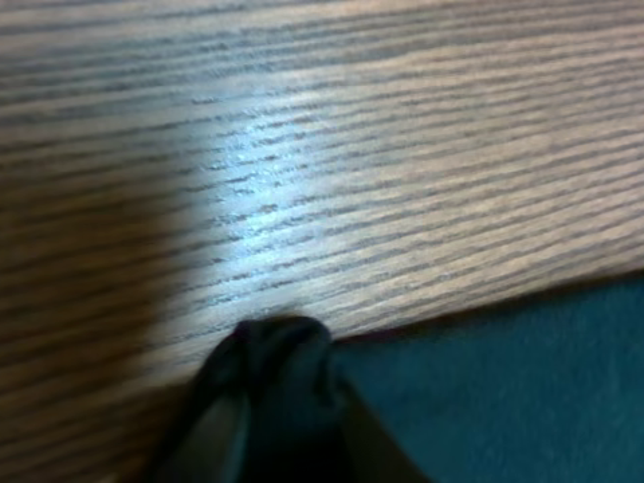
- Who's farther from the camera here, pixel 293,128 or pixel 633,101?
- Pixel 633,101
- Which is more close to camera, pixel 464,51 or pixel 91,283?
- Pixel 91,283
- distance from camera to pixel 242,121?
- ~9.4 cm
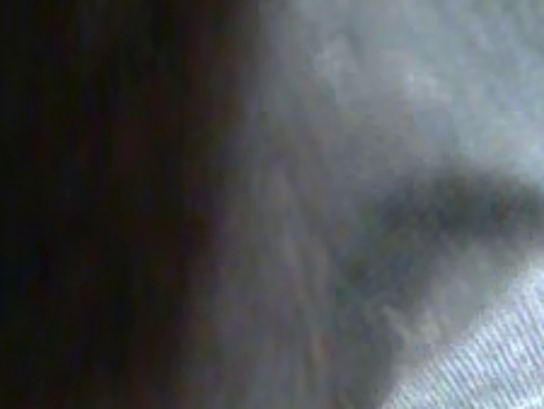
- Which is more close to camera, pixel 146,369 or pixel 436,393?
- Pixel 146,369
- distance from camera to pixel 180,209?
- ~8.0 cm
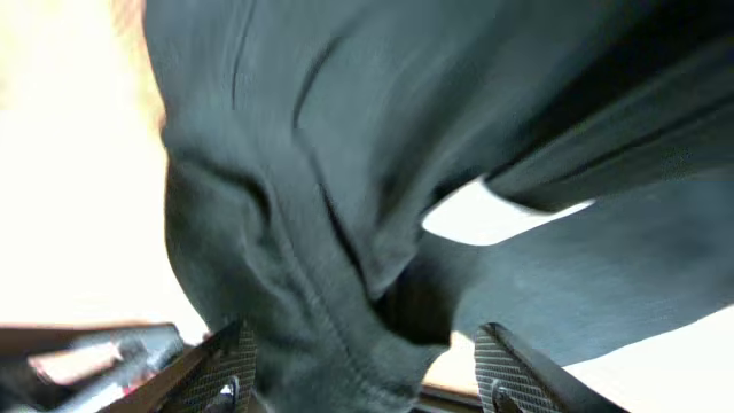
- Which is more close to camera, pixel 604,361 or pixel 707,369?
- Pixel 707,369
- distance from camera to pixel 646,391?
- ~20.0 cm
